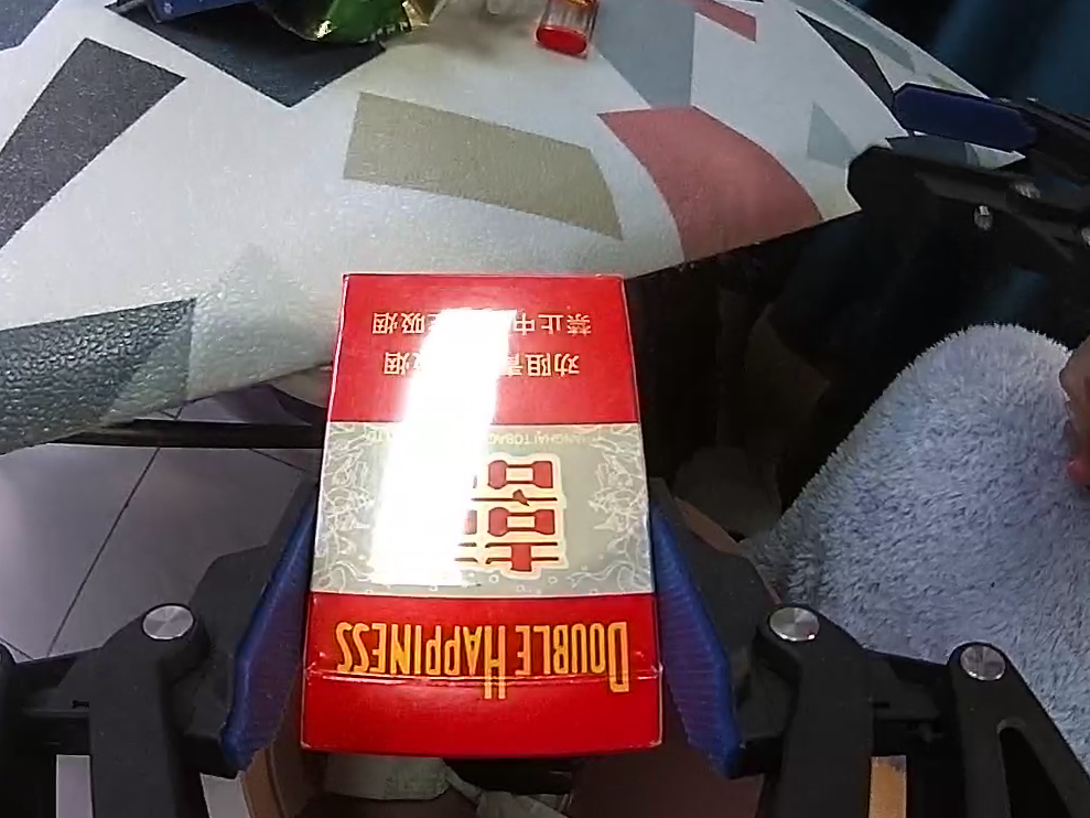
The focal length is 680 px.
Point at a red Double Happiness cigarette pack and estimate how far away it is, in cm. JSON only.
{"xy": [484, 557], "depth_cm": 10.1}
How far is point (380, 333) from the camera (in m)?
0.124
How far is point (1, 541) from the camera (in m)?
0.524
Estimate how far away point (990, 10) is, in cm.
52.3
